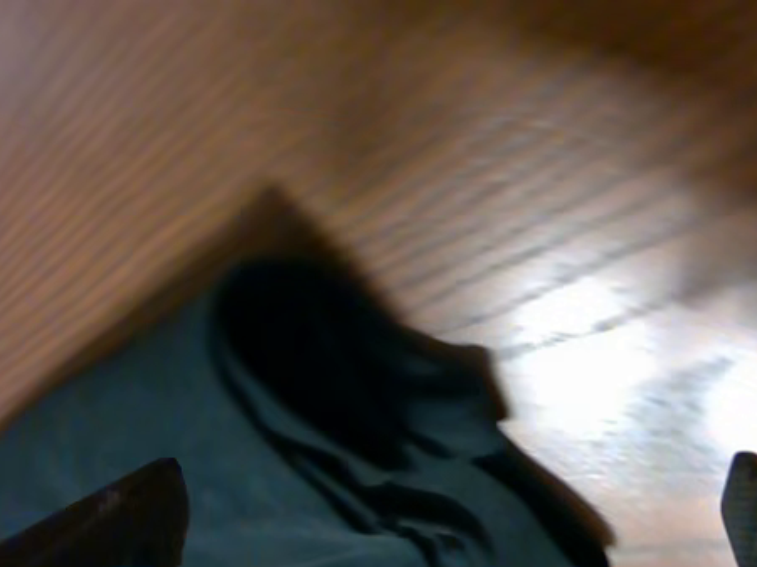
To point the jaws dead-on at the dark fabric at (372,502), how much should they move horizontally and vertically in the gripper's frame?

0.024 m to the left and 0.055 m down

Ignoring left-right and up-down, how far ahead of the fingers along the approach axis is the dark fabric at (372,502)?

0.055 m

